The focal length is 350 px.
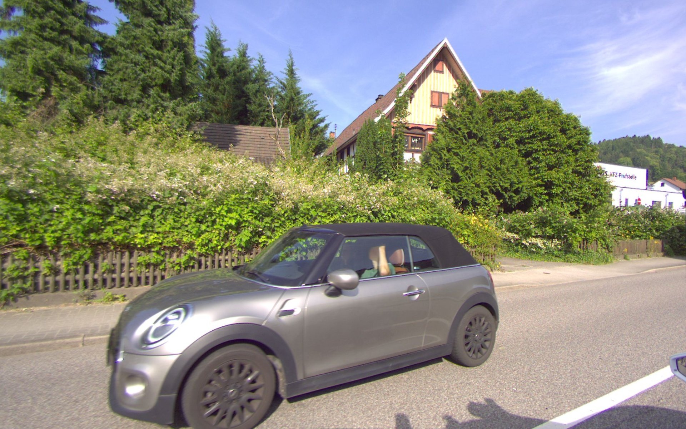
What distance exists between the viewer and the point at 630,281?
346 inches

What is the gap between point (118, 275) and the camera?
552 centimetres

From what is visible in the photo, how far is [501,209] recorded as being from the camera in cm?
1878

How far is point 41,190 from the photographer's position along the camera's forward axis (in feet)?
17.3

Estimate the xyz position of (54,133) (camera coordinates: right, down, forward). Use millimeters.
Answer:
(-8783, -2427, 10626)

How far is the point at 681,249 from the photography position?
654 inches

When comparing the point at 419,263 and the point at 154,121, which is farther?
the point at 154,121

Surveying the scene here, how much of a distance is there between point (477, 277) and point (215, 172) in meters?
5.79

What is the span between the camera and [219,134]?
21.2 m

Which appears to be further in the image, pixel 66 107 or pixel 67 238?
pixel 66 107

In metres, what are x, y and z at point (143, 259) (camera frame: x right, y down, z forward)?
(-3.24, 0.66, 5.64)

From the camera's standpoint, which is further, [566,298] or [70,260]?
[566,298]

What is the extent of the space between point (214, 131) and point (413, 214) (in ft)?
54.6

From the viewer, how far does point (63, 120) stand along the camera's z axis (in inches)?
447

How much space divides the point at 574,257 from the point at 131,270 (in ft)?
44.1

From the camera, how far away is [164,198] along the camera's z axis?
5893mm

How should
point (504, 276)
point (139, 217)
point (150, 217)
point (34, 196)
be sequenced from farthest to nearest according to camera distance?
1. point (150, 217)
2. point (139, 217)
3. point (34, 196)
4. point (504, 276)

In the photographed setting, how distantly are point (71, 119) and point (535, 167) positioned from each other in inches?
755

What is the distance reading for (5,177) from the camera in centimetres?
505

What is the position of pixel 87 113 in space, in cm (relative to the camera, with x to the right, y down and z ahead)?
(-927, -357, 1261)

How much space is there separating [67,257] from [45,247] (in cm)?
29

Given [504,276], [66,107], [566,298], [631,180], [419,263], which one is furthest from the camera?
[631,180]

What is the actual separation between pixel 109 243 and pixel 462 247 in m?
5.17
